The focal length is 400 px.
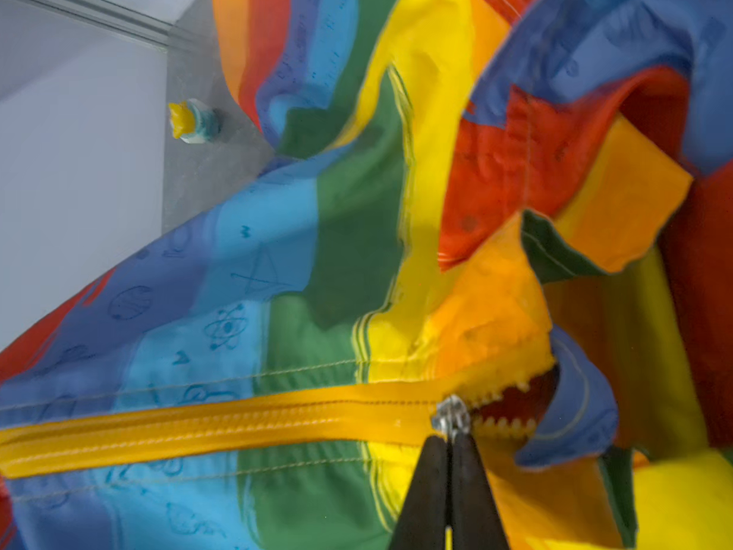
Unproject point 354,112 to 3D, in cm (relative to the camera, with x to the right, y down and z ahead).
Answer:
(-0.7, -10.2, 26.4)

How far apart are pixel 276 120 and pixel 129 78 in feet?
1.765

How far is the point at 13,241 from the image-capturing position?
646mm

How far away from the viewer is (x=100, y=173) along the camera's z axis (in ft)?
2.277

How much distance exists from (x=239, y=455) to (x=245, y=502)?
1.4 centimetres

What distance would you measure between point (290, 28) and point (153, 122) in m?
0.519

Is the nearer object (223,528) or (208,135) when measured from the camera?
(223,528)

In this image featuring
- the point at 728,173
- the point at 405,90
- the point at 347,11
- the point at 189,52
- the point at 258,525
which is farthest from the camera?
the point at 189,52

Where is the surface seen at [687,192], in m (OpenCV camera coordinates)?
(0.108, -0.025, 0.114)

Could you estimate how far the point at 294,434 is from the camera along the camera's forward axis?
0.138 metres

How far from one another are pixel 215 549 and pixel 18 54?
0.751m

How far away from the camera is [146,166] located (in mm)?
724

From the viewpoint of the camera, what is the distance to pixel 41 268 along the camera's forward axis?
0.662m

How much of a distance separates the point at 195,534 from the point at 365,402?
3.47 inches

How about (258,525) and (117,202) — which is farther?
(117,202)

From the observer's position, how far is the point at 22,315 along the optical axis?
2.141 feet

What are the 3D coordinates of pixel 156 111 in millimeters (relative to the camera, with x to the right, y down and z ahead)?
(-342, -262, 729)

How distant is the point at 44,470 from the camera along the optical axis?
161 millimetres

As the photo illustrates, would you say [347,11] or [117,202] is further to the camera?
[117,202]

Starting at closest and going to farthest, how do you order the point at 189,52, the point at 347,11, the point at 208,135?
the point at 347,11 → the point at 208,135 → the point at 189,52

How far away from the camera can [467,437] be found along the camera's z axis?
0.293 ft

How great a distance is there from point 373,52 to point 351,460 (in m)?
0.218

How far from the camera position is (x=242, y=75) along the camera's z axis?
35.1cm
